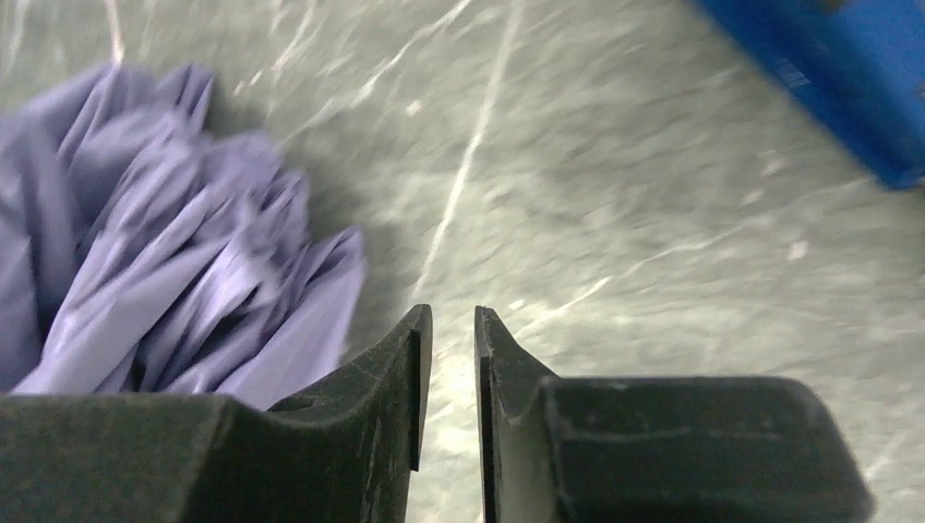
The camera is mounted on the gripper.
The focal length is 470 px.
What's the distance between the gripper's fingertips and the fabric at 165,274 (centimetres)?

Close to 10.2 cm.

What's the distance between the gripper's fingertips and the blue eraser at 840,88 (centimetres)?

Close to 17.3 cm.

